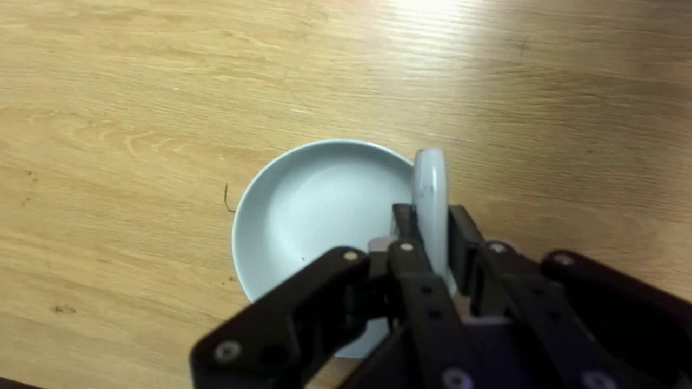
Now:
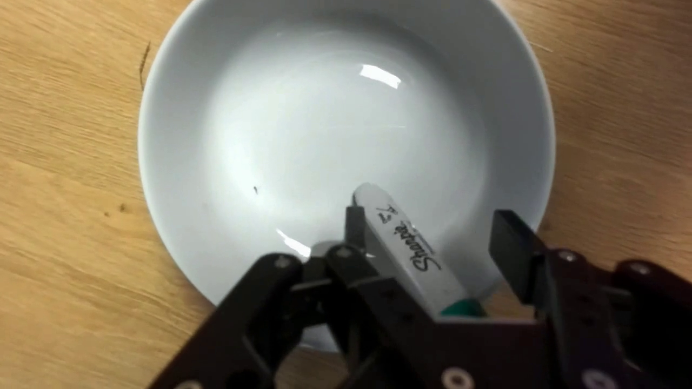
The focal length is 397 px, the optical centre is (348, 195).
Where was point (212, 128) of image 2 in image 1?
[270, 232]
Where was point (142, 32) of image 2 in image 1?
[221, 178]
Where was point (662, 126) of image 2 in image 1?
[568, 177]
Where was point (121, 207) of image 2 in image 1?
[230, 278]
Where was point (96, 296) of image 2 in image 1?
hidden
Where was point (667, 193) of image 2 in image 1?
[581, 222]
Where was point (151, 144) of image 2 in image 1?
[240, 259]
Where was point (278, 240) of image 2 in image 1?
hidden
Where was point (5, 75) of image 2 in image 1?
[155, 215]
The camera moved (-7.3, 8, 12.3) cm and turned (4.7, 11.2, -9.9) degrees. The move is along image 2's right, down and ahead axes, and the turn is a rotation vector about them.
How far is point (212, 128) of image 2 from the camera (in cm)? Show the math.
In image 1: (270, 232)
Lens distortion: small
With the camera's turn undone = (270, 232) rotated by (-4.7, -11.2, 9.9) degrees = (175, 246)
Disparity in y = 246 - 128 = 118 px
Pixels from centre = 246 - 195 = 51 px
Depth = (focal length * move down - pixels from centre * move ahead) / disparity = (397 * 8 - 51 * 12.3) / 118 = (3176 - 627.3) / 118 = 2548.7 / 118 = 21.6 cm
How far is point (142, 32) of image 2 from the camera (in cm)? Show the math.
In image 1: (221, 178)
Lens distortion: small
With the camera's turn undone = (221, 178) rotated by (-4.7, -11.2, 9.9) degrees = (132, 180)
Disparity in y = 180 - 32 = 148 px
Pixels from centre = 180 - 195 = -15 px
Depth = (focal length * move down - pixels from centre * move ahead) / disparity = (397 * 8 - (-15) * 12.3) / 148 = (3176 - (-184.5)) / 148 = 3360.5 / 148 = 22.7 cm
